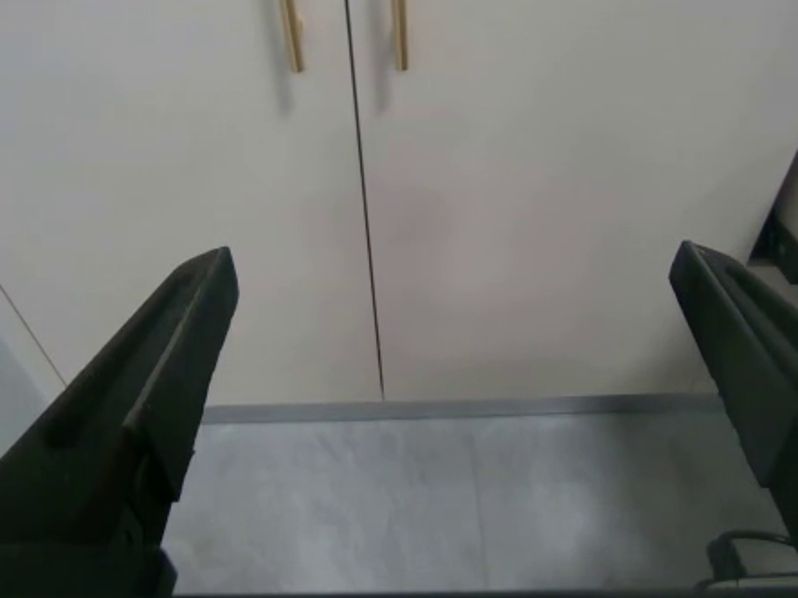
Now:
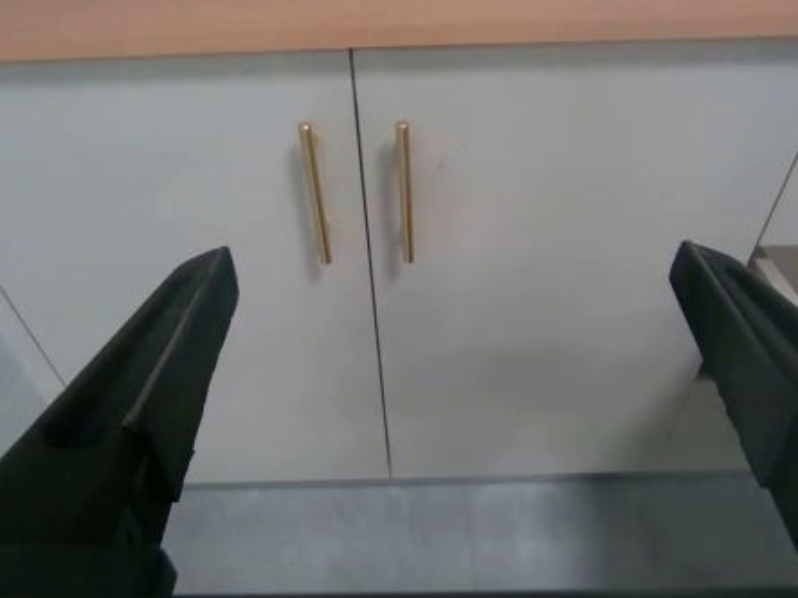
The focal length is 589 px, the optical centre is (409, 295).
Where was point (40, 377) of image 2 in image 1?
out of view
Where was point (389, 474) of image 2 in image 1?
[382, 397]
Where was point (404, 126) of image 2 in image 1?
out of view
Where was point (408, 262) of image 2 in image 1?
[400, 71]
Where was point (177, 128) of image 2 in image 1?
out of view
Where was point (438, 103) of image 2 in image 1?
out of view
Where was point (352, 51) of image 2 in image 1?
out of view
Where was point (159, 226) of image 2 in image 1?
[86, 25]
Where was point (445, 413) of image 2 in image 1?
[447, 311]
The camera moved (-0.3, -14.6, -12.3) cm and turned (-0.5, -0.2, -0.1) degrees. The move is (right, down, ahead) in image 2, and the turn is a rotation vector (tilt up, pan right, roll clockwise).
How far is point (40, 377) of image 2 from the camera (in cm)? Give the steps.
In image 1: out of view, so can't triangulate
Estimated depth ≈ 72.5 cm
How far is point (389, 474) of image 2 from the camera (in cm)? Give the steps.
In image 1: (382, 397)
Lens distortion: small
Without the rotation = (382, 397) rotated by (0.5, 0.2, 0.1) degrees = (384, 392)
Parallax in y = 392 - 474 = -82 px
Pixels from centre = 392 - 295 = 97 px
Depth = (focal length · move down - pixels from centre · move ahead) / parallax = (589 · (-14.6) - 97 · (-12.3)) / (-82) = (-8599.4 - (-1193.1)) / (-82) = -7406.3 / (-82) = 90.3 cm
